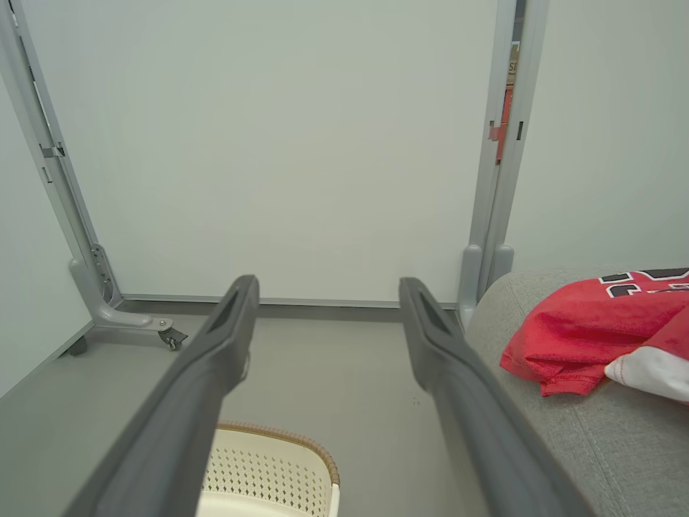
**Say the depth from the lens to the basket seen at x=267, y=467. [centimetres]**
50.5 centimetres.

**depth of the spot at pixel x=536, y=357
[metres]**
It's 0.329 metres away.

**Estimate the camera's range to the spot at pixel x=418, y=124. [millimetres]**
Approximately 724 millimetres.

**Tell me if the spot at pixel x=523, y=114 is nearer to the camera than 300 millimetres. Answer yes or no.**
no

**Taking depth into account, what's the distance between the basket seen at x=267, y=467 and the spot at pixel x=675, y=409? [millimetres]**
Straight line: 471 millimetres.

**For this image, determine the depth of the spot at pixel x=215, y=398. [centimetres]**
I'd say 7.7 centimetres.

